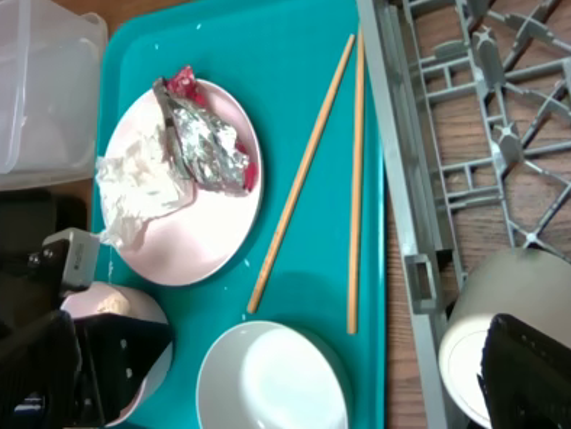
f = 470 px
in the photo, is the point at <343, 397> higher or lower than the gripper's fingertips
lower
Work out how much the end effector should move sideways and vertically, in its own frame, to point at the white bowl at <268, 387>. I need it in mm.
left by 9 mm / down by 241 mm
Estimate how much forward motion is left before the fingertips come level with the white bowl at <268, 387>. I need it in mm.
192 mm
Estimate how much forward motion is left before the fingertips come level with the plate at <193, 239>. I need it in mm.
287 mm
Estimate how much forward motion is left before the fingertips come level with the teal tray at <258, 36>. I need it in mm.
359 mm
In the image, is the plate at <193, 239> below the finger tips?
no
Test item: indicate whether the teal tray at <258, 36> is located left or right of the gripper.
left
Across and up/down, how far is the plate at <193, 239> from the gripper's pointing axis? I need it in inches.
left by 3.1 in / down by 6.5 in
